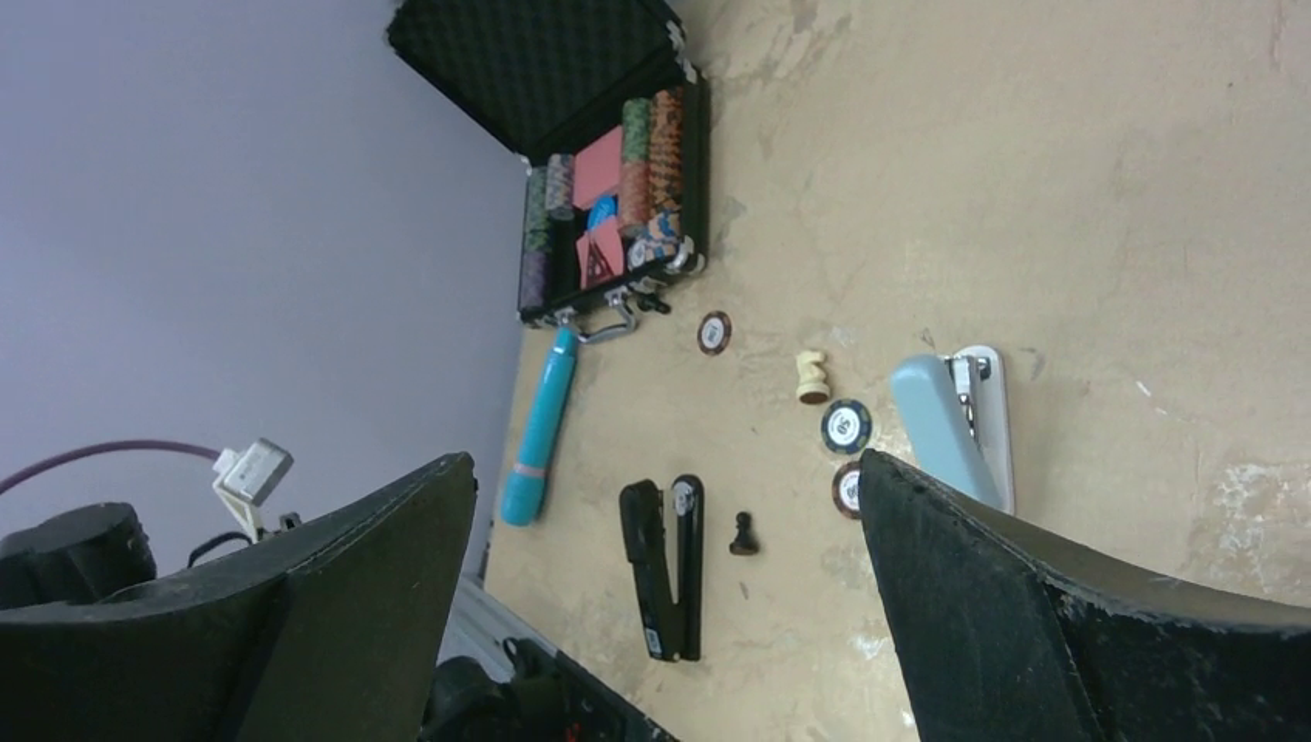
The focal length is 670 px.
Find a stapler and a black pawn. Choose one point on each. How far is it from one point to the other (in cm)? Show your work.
Stapler: at (671, 617), depth ≈ 54.4 cm
Black pawn: at (744, 547), depth ≈ 51.2 cm
Offset across the image ≈ 8.5 cm
Depth offset = 54.4 - 51.2 = 3.2 cm
Distance = √(offset across the image² + depth offset²) = √(8.5² + 3.2²) = 9.1 cm
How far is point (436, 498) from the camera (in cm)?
12.3
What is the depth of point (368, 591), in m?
0.097
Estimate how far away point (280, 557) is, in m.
0.084
